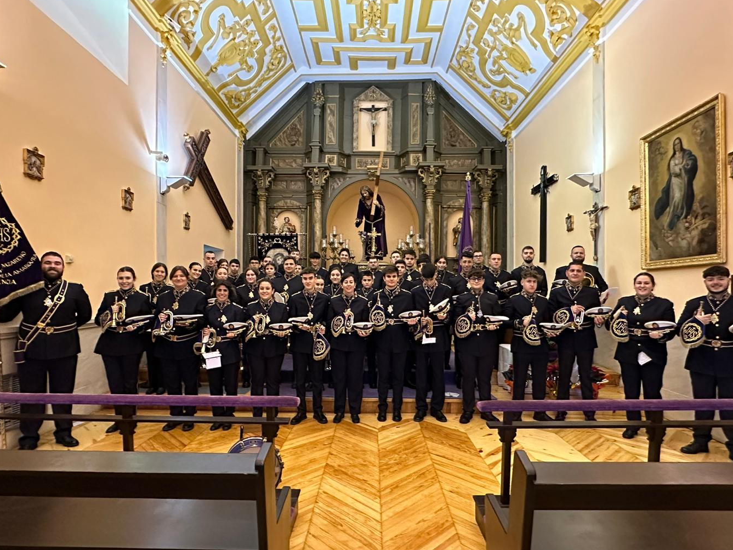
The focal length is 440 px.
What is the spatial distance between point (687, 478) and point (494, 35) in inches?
387

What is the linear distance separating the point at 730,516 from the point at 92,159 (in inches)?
265

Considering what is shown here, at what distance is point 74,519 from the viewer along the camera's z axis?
1767mm

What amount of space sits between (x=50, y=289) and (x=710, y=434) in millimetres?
6498

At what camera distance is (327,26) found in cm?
1043

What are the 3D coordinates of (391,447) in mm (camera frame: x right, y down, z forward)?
(237, 1659, 4206)

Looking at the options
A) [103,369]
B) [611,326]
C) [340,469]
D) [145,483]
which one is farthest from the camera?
[103,369]

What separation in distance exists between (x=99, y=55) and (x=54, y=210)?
2.26 meters

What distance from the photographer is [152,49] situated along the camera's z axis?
23.4 ft

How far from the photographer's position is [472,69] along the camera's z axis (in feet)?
35.3

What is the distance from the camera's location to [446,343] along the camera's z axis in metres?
5.25

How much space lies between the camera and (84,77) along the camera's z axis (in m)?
5.50

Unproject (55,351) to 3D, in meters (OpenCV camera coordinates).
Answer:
(-2.95, 0.73, 4.16)

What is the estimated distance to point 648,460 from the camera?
7.72 feet

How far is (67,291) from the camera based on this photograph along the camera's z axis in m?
4.33

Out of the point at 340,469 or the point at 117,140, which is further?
the point at 117,140

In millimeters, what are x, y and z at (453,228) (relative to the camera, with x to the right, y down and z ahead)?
(2346, -1230, 12119)

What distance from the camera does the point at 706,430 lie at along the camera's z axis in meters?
4.07

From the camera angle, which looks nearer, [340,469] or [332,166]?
[340,469]

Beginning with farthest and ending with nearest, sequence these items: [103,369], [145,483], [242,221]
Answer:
[242,221] → [103,369] → [145,483]

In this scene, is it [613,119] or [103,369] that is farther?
[613,119]

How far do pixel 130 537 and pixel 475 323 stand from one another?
3.95 m

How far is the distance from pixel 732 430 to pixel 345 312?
381 centimetres
